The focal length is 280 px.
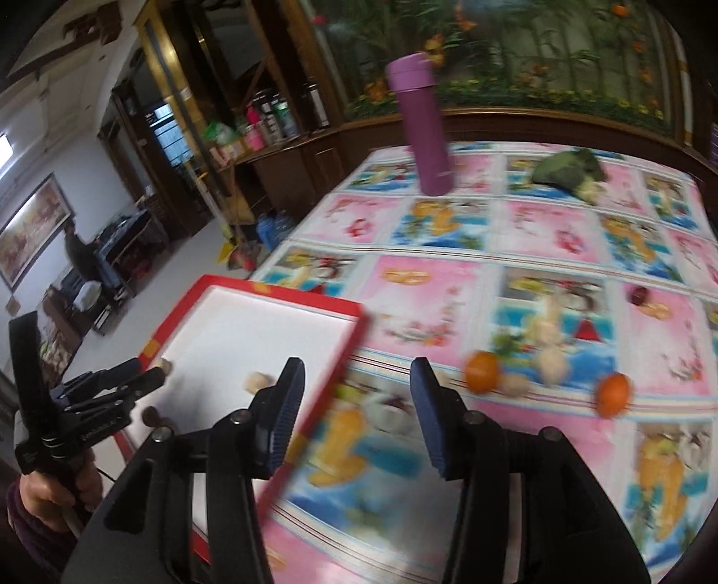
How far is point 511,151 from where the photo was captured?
0.402 meters

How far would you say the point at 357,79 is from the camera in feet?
3.587

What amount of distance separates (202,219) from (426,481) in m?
4.035

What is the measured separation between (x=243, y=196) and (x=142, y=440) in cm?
202.3

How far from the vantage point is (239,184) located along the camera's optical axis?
1835mm

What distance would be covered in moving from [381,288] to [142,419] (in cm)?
31.2

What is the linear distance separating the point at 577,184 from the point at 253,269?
78.71 inches

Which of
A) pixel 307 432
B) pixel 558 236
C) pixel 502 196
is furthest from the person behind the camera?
pixel 502 196

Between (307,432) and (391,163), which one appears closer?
(307,432)

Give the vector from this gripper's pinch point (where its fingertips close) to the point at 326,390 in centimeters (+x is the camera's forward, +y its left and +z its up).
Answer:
(7.7, 2.4, -3.7)

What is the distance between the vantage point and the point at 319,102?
1.273 meters

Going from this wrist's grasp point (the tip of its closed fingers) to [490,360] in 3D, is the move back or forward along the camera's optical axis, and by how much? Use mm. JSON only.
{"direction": "forward", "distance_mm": 45}

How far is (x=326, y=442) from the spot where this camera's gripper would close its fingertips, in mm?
103

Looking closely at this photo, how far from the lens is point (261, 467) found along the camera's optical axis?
61 mm

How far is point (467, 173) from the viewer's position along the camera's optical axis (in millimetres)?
427

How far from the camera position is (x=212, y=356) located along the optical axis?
27.9 cm

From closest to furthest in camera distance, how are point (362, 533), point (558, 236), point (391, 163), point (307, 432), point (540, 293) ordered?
point (362, 533), point (307, 432), point (540, 293), point (558, 236), point (391, 163)

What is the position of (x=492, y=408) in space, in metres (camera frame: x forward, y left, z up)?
(0.172, -0.099, -0.082)

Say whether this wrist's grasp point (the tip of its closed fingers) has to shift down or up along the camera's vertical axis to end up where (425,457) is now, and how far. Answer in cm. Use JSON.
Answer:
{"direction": "down", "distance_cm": 7.5}

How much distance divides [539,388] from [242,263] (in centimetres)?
211.6

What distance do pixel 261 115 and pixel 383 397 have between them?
6.252ft

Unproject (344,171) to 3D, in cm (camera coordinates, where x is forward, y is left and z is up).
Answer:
(145.2, 6.2, 70.2)

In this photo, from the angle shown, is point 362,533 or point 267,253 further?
point 267,253

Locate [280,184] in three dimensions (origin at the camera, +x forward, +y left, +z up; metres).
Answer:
(1.559, 0.462, 0.686)

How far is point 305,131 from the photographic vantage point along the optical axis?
1.371 m

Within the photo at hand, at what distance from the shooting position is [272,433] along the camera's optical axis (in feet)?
0.231

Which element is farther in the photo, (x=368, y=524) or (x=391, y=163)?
(x=391, y=163)
